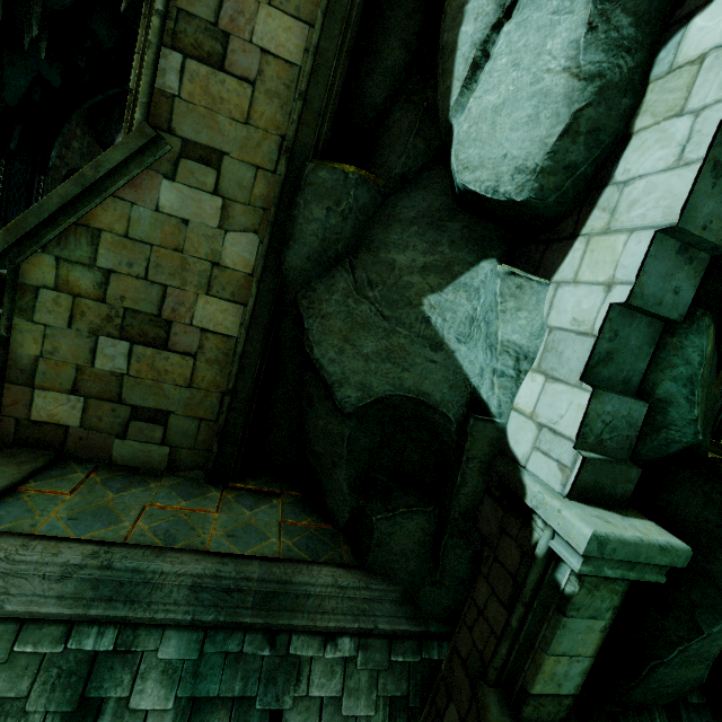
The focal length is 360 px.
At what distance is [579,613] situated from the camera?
264 centimetres

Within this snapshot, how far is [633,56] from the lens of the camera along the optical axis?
289cm

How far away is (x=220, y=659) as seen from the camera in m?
3.40

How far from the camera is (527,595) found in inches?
108

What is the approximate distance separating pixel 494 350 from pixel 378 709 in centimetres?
382

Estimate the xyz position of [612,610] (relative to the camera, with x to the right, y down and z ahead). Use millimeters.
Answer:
(1886, 1878, 2713)

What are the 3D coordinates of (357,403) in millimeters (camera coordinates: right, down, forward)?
(-43, 466, 3973)

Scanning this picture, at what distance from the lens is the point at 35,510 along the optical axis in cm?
376

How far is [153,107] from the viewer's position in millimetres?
3996

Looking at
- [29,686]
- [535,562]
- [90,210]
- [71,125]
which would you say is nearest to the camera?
[535,562]

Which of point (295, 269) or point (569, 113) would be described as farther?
point (295, 269)

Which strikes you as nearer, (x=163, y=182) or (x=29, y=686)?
(x=29, y=686)

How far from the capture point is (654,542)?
97.7 inches

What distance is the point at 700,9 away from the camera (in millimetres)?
2633

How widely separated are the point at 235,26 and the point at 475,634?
6.57 m

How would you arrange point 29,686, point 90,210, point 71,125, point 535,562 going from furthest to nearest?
1. point 71,125
2. point 90,210
3. point 29,686
4. point 535,562

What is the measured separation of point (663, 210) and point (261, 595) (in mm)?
4835

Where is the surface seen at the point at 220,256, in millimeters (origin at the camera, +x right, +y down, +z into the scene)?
(-1740, -1293, 4473)

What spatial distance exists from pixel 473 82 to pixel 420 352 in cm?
278

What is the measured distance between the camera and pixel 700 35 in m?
2.59

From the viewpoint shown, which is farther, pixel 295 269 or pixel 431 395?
pixel 295 269

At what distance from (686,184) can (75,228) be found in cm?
569

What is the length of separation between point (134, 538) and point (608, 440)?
459cm
